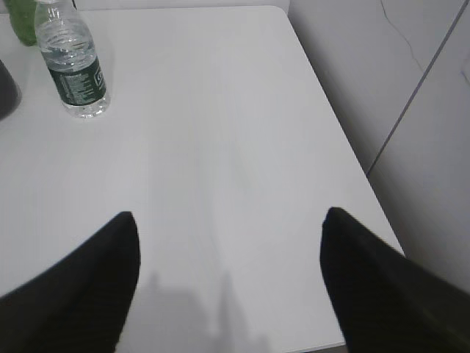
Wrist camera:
to point at the bottle at pixel [66, 43] how must the gripper move in left right and up down Jog 0.174 m to the left and 0.028 m up.
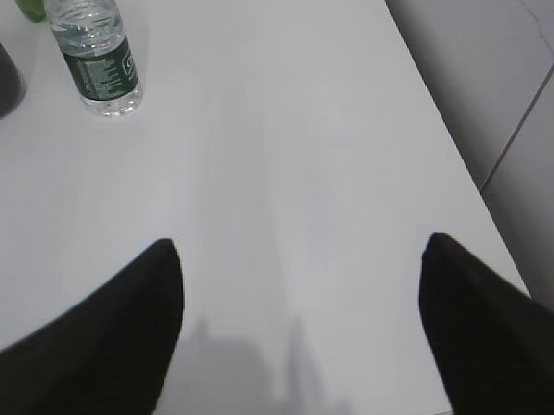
to point at the bottle at pixel [84, 17] how must the gripper move in left right and up down Jog 0.176 m to the left and 0.030 m up.
